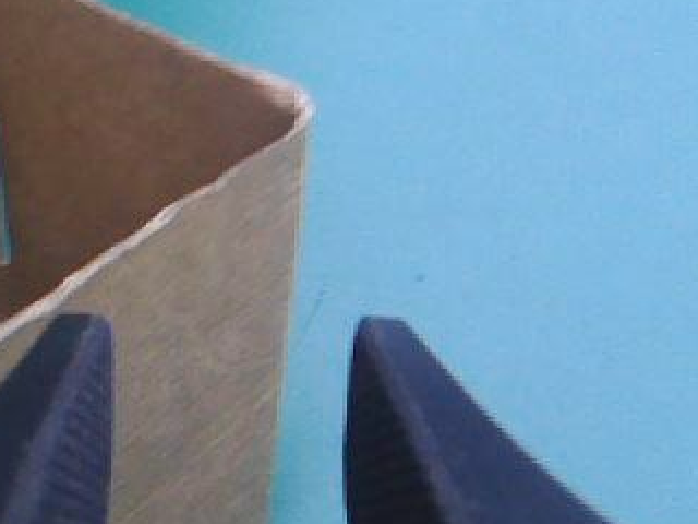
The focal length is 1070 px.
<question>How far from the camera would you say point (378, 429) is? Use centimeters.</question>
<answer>approx. 10.6 cm</answer>
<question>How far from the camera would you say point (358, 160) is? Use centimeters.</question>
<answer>approx. 40.8 cm</answer>
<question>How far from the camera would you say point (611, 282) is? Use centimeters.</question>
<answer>approx. 39.6 cm</answer>
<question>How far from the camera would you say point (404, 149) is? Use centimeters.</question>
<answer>approx. 41.1 cm</answer>
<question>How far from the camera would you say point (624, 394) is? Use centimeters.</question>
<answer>approx. 38.2 cm</answer>
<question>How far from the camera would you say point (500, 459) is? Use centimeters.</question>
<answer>approx. 9.4 cm</answer>
